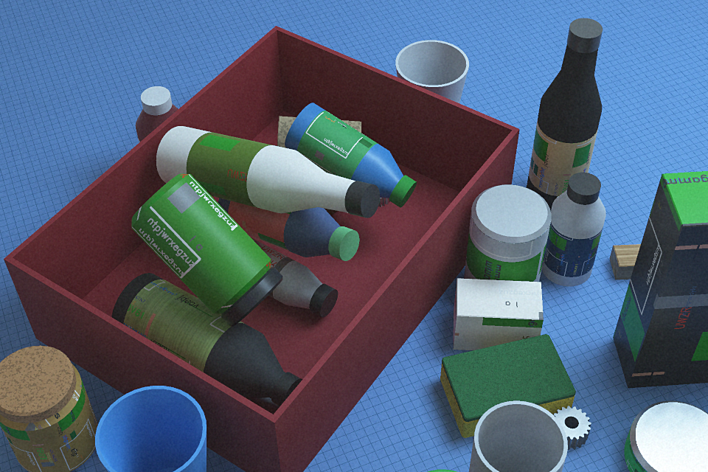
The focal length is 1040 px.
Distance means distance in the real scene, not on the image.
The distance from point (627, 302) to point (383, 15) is 0.566m.
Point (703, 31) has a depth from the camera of 1.314m.
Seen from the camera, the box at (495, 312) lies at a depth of 0.956m.
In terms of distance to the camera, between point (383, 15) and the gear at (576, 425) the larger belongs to point (383, 15).
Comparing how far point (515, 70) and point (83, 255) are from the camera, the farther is point (515, 70).
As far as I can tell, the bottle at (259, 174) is 0.938m from the camera.
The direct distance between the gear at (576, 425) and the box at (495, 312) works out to 0.123m.
